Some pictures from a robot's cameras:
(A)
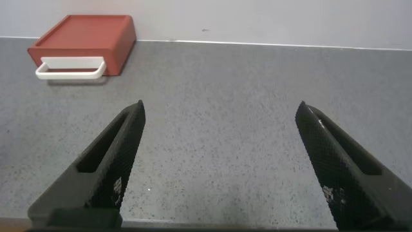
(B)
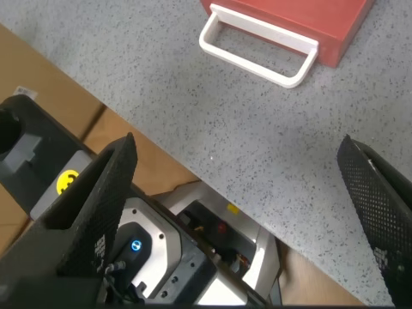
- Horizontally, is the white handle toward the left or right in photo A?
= left
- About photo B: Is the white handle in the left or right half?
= right
